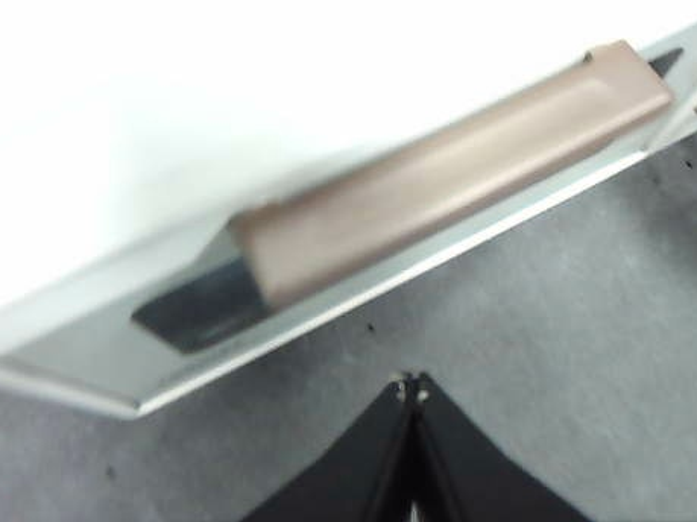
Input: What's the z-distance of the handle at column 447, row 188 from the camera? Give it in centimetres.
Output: ~19 cm
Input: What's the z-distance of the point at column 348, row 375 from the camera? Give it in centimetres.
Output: ~37 cm
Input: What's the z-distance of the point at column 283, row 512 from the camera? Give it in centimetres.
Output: ~8 cm
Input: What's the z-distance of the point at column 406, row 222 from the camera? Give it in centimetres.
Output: ~19 cm
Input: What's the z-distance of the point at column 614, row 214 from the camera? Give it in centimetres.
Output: ~39 cm
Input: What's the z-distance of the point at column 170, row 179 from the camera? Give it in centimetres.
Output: ~18 cm
